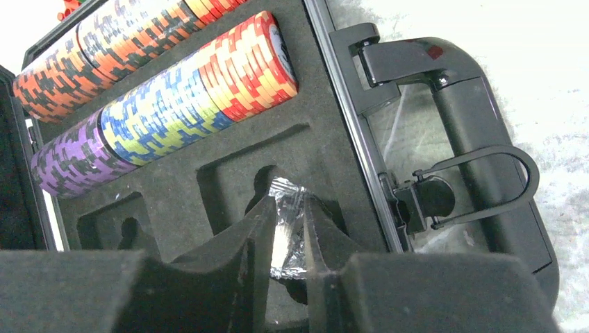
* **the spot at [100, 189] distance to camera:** 18.2 cm
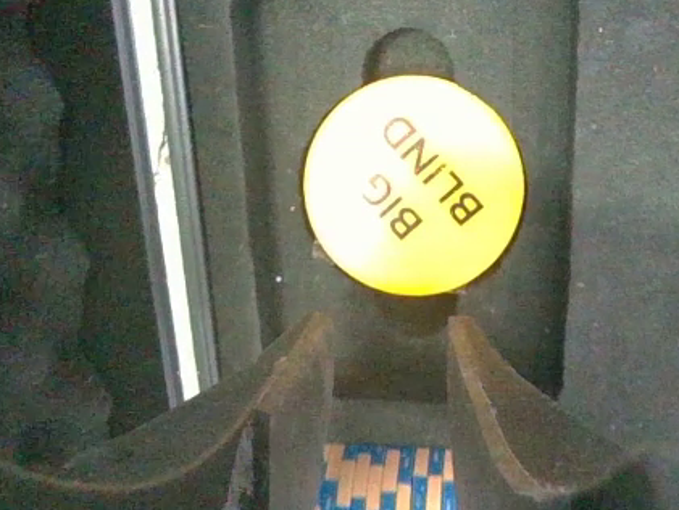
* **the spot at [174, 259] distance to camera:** 15.5 cm
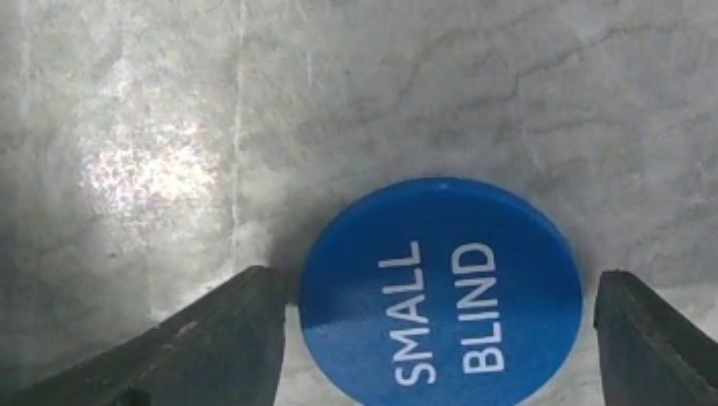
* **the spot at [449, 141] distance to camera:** 14.2 cm
